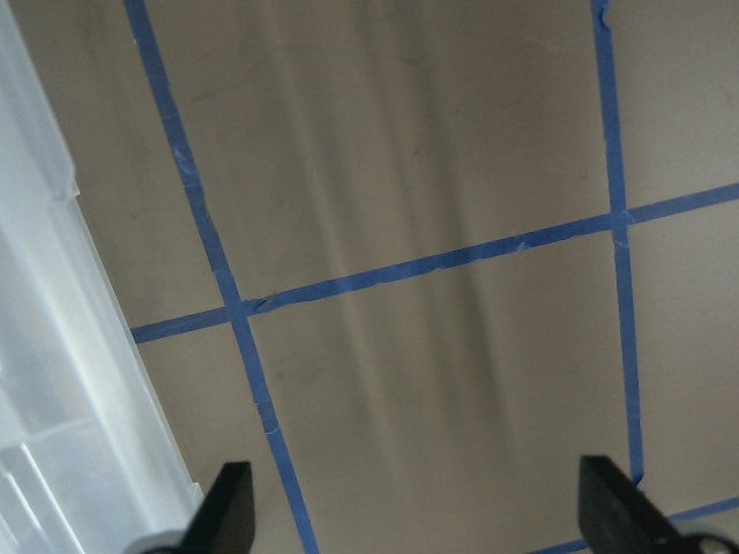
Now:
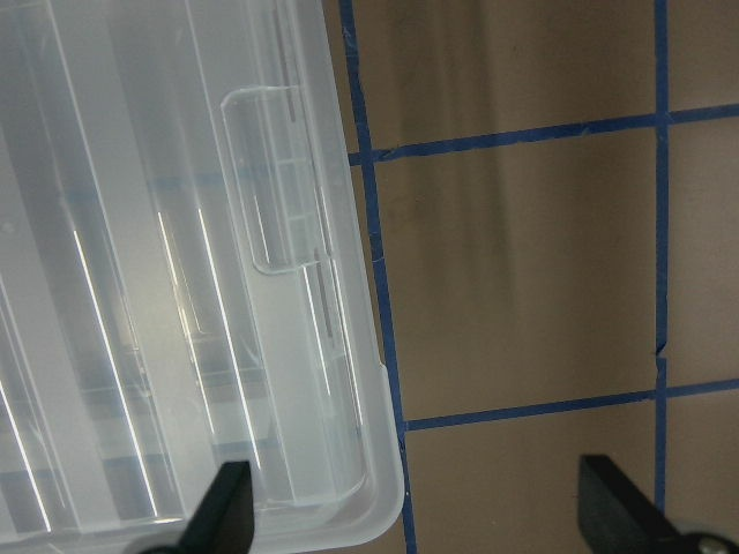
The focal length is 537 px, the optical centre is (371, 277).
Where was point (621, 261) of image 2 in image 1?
[581, 392]
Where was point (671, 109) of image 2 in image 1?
[630, 205]
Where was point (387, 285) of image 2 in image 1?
[289, 458]
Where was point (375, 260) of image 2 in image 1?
[269, 431]
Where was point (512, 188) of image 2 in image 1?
[434, 326]
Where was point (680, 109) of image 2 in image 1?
[642, 204]
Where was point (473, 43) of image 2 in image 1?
[359, 151]
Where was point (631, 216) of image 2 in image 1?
[588, 339]
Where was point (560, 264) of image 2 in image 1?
[506, 406]
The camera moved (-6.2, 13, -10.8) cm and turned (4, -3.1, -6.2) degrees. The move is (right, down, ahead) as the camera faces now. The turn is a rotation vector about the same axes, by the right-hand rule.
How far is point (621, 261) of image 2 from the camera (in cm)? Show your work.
Same point in image 1: (581, 392)
Lens distortion: small
With the camera's turn undone = (581, 392) rotated by (-4, 3.1, 6.2) degrees = (603, 460)
Disparity in y = 460 − 261 = 199 px
Pixels from centre = 460 − 277 = 183 px
Depth = (focal length × move down − pixels from centre × move ahead) ÷ disparity = (537 × 13 − 183 × (-10.8)) ÷ 199 = (6981 − (-1976.4)) ÷ 199 = 8957.4 ÷ 199 = 45.0 cm
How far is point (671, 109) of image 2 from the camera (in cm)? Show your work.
Same point in image 1: (630, 205)
Lens distortion: small
With the camera's turn undone = (630, 205) rotated by (-4, 3.1, 6.2) degrees = (670, 272)
Disparity in y = 272 − 109 = 163 px
Pixels from centre = 272 − 277 = -5 px
Depth = (focal length × move down − pixels from centre × move ahead) ÷ disparity = (537 × 13 − (-5) × (-10.8)) ÷ 163 = (6981 − 54) ÷ 163 = 6927 ÷ 163 = 42.5 cm
